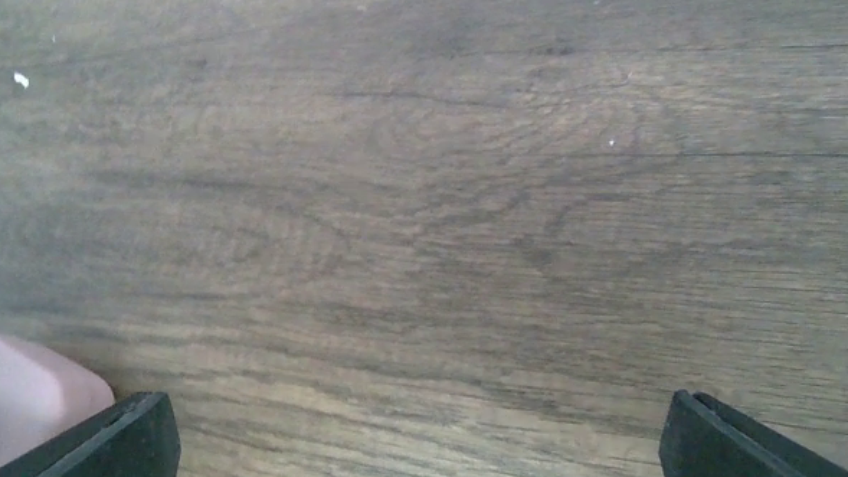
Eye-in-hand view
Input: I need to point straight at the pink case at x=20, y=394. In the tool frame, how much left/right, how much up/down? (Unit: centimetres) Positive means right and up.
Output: [-14.0, -6.6]
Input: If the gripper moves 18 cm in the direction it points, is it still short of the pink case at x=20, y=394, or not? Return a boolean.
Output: false
